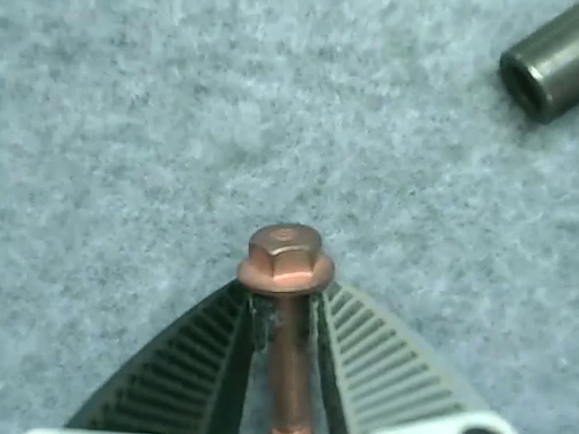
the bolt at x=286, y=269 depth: 11.1 centimeters
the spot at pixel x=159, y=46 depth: 11.7 centimeters
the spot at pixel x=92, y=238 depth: 12.8 centimeters
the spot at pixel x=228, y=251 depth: 12.7 centimeters
